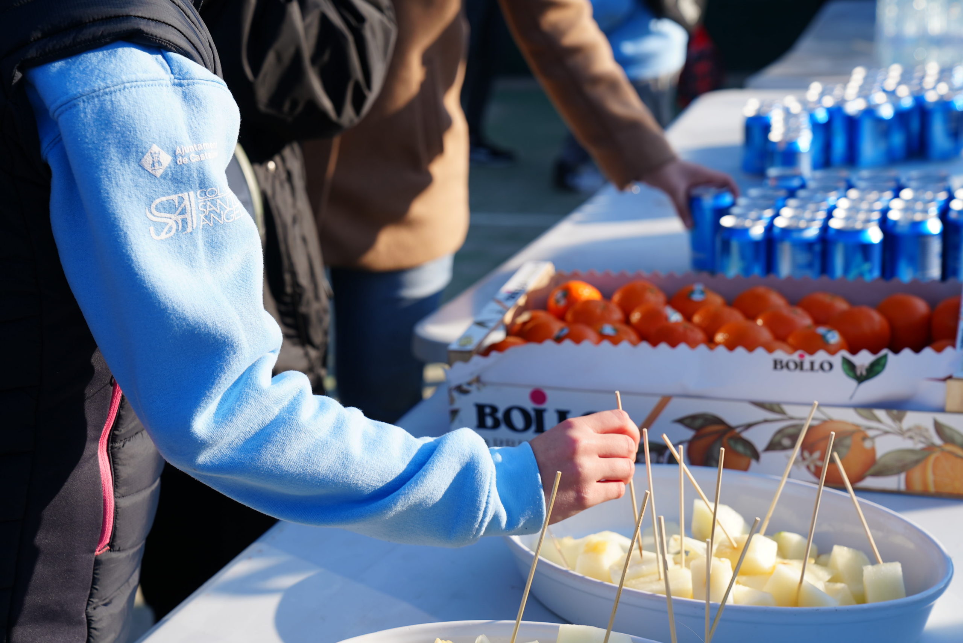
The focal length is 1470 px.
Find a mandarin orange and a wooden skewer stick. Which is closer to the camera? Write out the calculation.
Mandarin orange: pixel (784, 320), depth ≈ 160.2 cm
Wooden skewer stick: pixel (631, 483), depth ≈ 129.7 cm
Comparison: 129.7 < 160.2
Closer to the camera: wooden skewer stick
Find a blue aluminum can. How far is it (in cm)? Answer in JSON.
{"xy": [707, 223], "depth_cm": 200.4}
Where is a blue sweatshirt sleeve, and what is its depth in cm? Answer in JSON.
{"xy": [219, 323], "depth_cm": 105.4}
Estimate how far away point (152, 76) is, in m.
1.051
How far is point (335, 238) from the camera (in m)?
2.095
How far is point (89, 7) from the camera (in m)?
1.053
